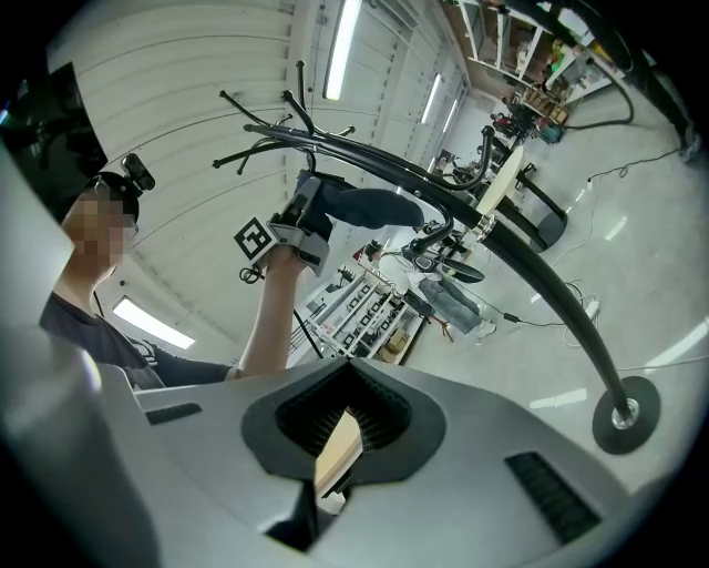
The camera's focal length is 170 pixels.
the surface at (501,297)-to-surface at (230,296) depth gap: 2.5 feet
the surface at (339,153)-to-surface at (270,203) depth gap: 5.6 feet
the surface at (351,202)-to-surface at (205,342) depth gap: 6.4 feet
3D dist the surface at (412,341) to the surface at (230,296): 11.7 feet
range to the surface at (412,341): 11.0 feet
